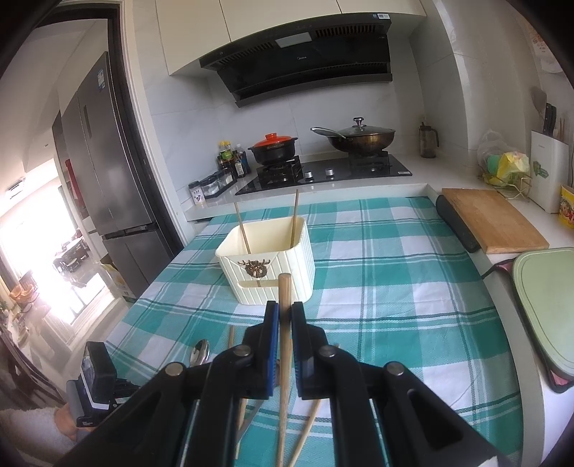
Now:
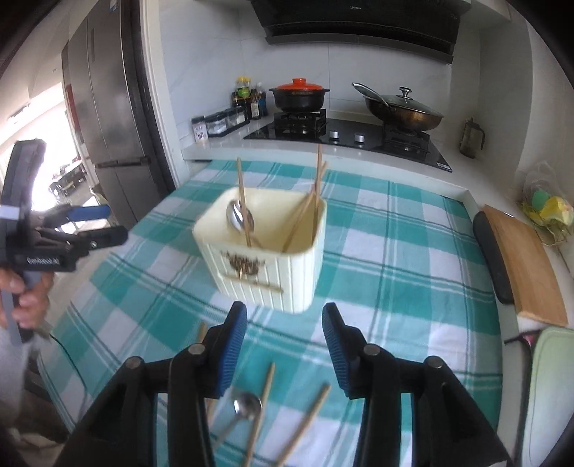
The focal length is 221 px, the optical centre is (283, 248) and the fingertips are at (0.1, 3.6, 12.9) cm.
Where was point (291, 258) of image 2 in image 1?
[285, 252]
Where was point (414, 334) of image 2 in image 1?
[399, 296]
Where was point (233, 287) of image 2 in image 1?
[251, 294]
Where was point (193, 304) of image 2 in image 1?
[221, 316]
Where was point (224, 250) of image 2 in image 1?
[240, 261]
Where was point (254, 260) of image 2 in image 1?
[262, 262]
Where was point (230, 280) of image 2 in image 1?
[248, 287]
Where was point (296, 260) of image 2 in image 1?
[289, 253]
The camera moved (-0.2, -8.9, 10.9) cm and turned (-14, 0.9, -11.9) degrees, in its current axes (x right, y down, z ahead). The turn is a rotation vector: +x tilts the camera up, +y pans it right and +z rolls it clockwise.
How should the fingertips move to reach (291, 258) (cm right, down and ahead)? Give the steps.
In image 1: (285, 252)
Lens distortion: small
Without the rotation = (285, 252) rotated by (14, -0.9, 11.9) degrees = (286, 198)
Shift in y = 198 - 258 = -60 px
Pixels from centre = 198 - 248 = -50 px
Depth = (focal length * move down - pixels from centre * move ahead) / shift = (221 * (-8.9) - (-50) * 10.9) / (-60) = (-1966.9 - (-545)) / (-60) = -1421.9 / (-60) = 23.7 cm
Right of the camera = (x - centre x) * depth / focal length = (291 - 283) * 23.7 / 221 = 0.9 cm
Down from the camera = (y - centre y) * depth / focal length = (258 - 248) * 23.7 / 221 = 1.1 cm
From the fingertips = (right, down, depth) - fingertips = (0.9, 1.1, 23.7) - (0.1, 3.6, 12.9) = (0.8, -2.5, 10.8) cm
Between the fingers? no
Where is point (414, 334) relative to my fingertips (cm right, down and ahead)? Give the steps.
In image 1: (399, 296)
Lens distortion: too large to triangulate
Estimated depth ~ 27.1 cm
Right of the camera ~ 19.6 cm
Down from the camera ~ 12.8 cm
From the fingertips = (right, down, depth) - fingertips = (19.6, 12.8, 27.1) - (0.1, 3.6, 12.9) = (19.5, 9.2, 14.2) cm
Between the fingers? no
